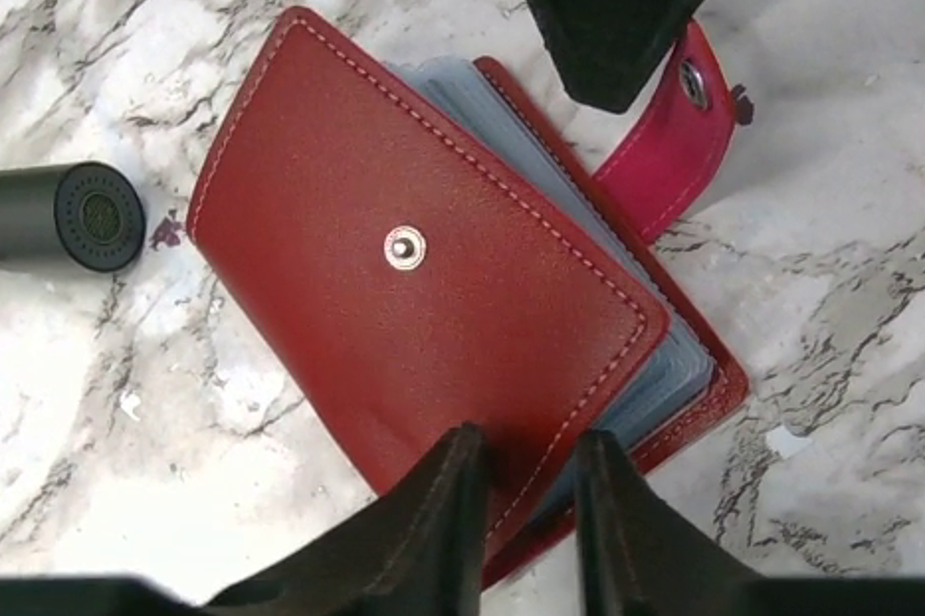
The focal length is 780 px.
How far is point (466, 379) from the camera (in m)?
0.149
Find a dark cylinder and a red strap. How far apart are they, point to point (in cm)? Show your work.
Dark cylinder: pixel (78, 210), depth ≈ 18.9 cm
Red strap: pixel (668, 157), depth ≈ 17.0 cm
Gap in the image plane ≈ 14.3 cm
Depth gap = 18.9 − 17.0 = 1.9 cm
Straight-line distance = √(gap in the image plane² + depth gap²) = √(14.3² + 1.9²) = 14.4 cm
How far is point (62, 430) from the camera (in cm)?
20.7
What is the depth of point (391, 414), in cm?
15.7
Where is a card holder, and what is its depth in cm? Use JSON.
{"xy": [502, 321], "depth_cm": 14.6}
